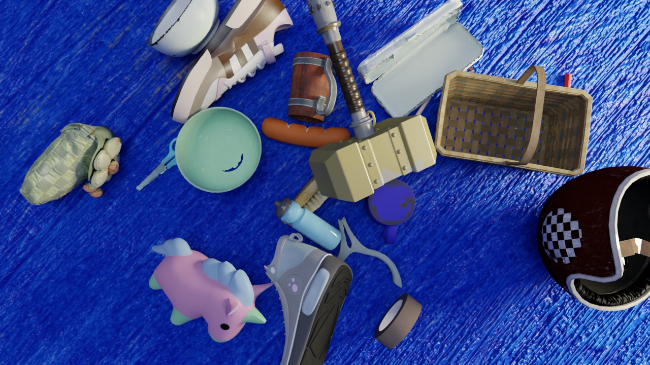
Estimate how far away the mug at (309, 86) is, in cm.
83.0
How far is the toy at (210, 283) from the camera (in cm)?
78.1
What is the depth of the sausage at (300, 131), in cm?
85.6
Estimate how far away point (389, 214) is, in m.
0.777
